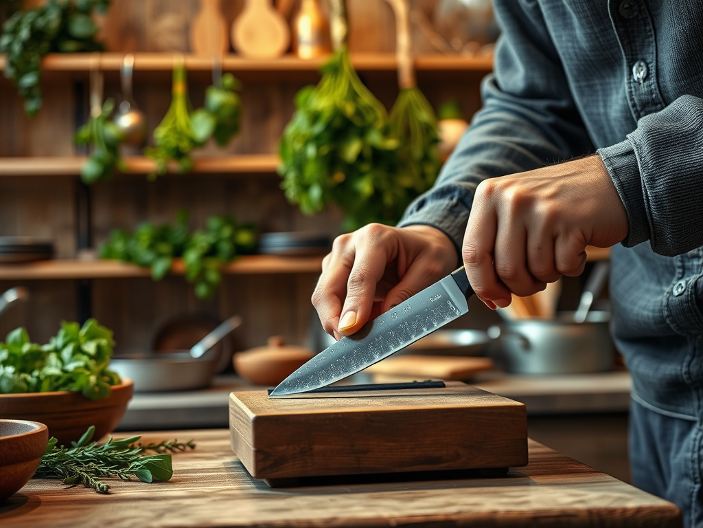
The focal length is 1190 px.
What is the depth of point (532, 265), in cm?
93.7
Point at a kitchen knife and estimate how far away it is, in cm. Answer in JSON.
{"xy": [384, 335], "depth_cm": 102.0}
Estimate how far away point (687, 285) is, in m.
1.069
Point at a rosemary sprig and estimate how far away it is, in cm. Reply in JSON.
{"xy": [108, 461], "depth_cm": 97.3}
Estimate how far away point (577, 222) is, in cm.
92.6
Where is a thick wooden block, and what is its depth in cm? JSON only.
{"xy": [377, 431], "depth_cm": 94.2}
